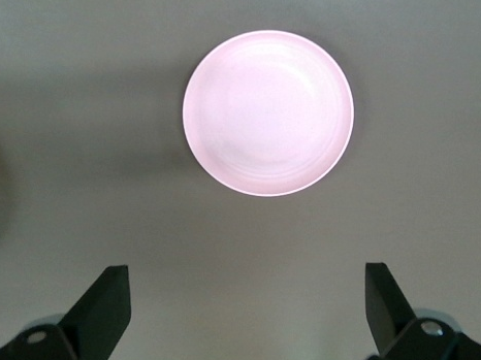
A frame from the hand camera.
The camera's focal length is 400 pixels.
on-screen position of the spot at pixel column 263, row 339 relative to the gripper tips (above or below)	Below.
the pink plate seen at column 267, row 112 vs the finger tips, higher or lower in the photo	Higher.
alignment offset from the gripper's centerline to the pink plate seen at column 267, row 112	Right: 0.6 centimetres, then up: 3.8 centimetres.
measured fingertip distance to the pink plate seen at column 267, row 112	32.4 centimetres.
